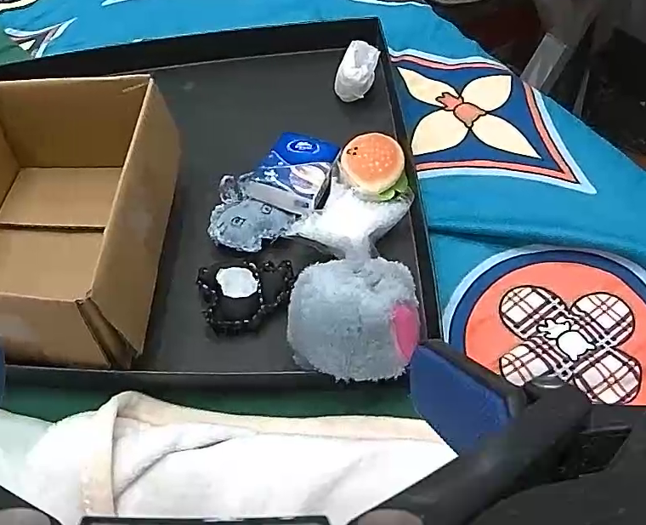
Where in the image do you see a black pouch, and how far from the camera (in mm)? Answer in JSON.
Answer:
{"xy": [241, 292], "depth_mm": 424}

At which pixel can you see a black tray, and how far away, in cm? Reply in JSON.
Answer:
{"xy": [240, 88], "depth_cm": 56.6}

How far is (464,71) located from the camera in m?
0.565

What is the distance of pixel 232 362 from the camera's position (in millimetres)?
413

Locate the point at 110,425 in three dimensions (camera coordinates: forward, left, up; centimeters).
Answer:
(34.3, 11.8, -9.6)

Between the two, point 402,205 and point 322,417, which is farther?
point 402,205

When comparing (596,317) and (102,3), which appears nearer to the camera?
(596,317)

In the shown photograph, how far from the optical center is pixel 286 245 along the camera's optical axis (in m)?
0.467

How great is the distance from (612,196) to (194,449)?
36.8cm

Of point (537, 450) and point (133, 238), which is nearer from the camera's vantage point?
point (537, 450)

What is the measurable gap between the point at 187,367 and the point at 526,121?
1.146 feet

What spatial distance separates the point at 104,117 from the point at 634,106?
28.51 inches

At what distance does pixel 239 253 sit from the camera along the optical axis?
464 millimetres

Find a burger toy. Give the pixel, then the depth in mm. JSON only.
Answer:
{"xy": [371, 164], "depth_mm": 471}

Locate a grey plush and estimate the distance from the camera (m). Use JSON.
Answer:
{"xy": [354, 322], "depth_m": 0.347}

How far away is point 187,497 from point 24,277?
22.2cm

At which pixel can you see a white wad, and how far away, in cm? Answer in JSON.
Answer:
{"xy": [345, 220], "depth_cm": 44.5}

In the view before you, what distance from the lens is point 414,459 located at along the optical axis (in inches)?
13.30

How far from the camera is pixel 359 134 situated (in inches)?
20.79

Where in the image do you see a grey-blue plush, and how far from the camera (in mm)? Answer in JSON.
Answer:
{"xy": [252, 220], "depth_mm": 459}

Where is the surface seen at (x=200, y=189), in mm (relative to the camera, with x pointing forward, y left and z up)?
(501, 98, 59)

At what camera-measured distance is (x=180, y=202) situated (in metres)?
0.494

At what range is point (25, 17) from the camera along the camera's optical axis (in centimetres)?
68.5
